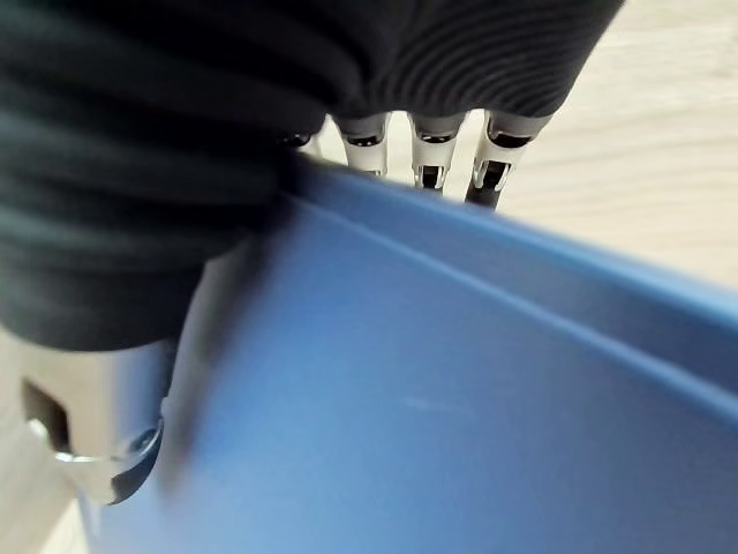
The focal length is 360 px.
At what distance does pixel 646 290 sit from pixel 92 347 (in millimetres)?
94

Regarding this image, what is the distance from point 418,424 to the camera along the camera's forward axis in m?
0.07

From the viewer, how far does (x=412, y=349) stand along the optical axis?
6.5 cm

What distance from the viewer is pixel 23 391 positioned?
3.41 inches

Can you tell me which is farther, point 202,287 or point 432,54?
point 202,287

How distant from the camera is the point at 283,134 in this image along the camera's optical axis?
0.07 meters

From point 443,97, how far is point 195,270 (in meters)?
0.06

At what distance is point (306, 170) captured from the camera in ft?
0.26

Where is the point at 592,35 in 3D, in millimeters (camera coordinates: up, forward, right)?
(45, 62, 42)

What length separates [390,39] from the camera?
0.06m

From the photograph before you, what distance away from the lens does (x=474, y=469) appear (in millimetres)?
65

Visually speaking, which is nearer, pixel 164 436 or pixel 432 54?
pixel 432 54

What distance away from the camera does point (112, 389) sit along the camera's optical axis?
0.261ft

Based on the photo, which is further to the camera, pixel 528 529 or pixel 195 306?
pixel 195 306

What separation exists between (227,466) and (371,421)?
0.222 feet

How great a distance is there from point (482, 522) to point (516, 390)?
3.1 centimetres

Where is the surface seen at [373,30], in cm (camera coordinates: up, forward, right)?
(3.9, 5.3, 0.3)

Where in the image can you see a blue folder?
[461, 392]
